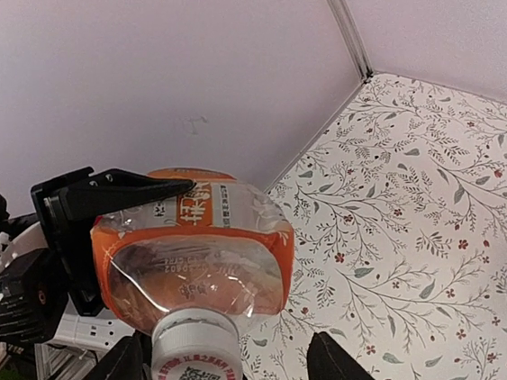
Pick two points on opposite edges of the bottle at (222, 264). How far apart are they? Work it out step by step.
Actual size ≈ 9.1 cm
Endpoints: (127, 323), (288, 224)
Apparent size = √((288 − 127)² + (323 − 224)²) = 189 px
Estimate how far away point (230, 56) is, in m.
0.55
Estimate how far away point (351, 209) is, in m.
0.52
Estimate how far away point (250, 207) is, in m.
0.16
